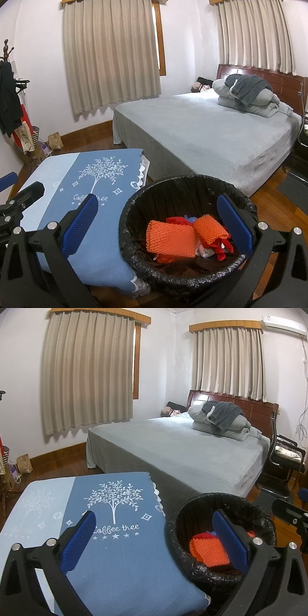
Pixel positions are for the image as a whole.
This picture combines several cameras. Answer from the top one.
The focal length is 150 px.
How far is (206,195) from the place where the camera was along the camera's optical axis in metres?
0.424

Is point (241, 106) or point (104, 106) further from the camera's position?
point (104, 106)

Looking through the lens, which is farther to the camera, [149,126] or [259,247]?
[149,126]

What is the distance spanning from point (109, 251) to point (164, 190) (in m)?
0.241

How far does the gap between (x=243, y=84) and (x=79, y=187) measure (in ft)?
4.834

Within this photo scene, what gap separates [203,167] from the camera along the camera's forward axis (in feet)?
1.935

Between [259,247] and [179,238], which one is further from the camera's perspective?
[179,238]

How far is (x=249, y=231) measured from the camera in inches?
2.40

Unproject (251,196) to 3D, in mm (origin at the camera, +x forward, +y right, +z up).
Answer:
(893, 745, -326)

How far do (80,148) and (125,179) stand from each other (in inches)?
69.97

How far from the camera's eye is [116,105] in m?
2.260

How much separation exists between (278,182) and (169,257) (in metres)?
1.224

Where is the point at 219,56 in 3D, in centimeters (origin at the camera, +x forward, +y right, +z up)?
(212.7, 124.1, 190.2)

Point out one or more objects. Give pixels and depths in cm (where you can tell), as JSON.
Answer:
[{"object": "orange mesh trash", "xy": [171, 241]}, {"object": "trash bin", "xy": [133, 213], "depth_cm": 35.2}]

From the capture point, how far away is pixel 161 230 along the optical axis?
338mm

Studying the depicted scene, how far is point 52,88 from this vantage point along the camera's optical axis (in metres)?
1.633

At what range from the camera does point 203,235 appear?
319 millimetres

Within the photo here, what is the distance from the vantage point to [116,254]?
26.3cm
